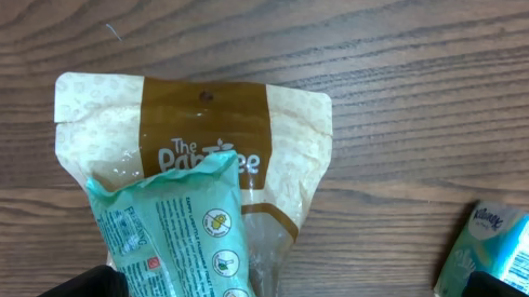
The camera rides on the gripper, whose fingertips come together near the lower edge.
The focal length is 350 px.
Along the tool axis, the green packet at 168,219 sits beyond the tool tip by 2.4 in.
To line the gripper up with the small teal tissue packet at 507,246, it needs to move 4.8 in to the right.
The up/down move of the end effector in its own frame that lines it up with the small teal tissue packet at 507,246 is 2.2 in down.
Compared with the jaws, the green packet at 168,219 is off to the left.
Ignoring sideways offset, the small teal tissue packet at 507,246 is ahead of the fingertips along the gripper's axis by 3.3 in.
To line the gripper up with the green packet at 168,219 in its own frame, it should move 2.2 in to the left and 0.8 in down.
